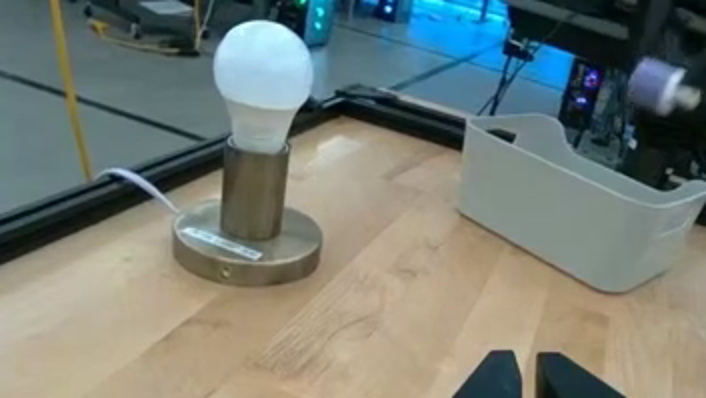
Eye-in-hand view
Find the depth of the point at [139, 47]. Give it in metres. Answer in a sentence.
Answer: It's roughly 4.39 metres from the lens.
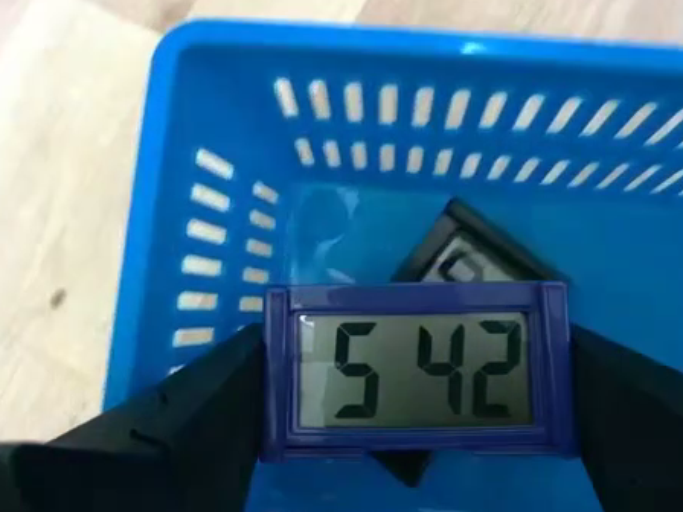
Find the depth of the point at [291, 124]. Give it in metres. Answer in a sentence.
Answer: It's roughly 0.11 metres from the lens.
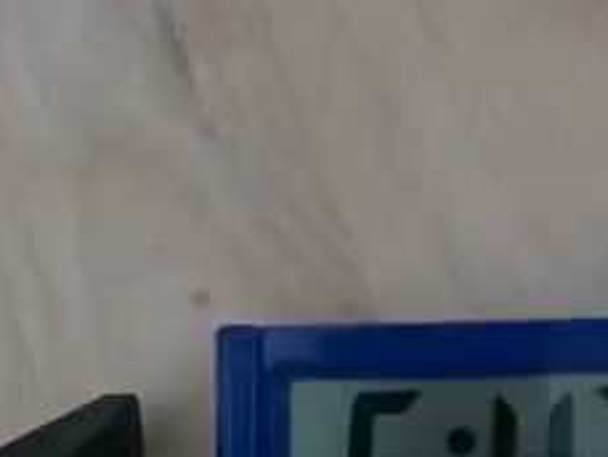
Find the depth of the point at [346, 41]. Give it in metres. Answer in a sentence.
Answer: It's roughly 0.13 metres from the lens.
